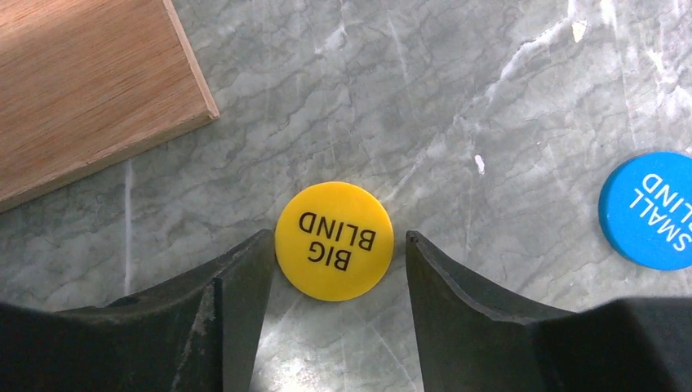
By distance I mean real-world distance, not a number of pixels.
The vector from the spot at (366, 41) to the spot at (441, 59) has a length of 0.034 metres.
From where the picture was taken, the spot at (667, 120) is about 0.154 metres away.
The distance between the lens and the spot at (352, 95) is 0.156 metres.
The spot at (100, 86) is at a depth of 0.144 metres.
From the spot at (667, 120) to the spot at (1, 156) it is 0.283 metres.
From the viewpoint of this photo, the spot at (366, 41) is 0.157 metres away.
As the crow flies, the spot at (59, 112) to the spot at (100, 86) is 0.020 metres.
The spot at (441, 59) has a depth from the camera of 0.156 metres.
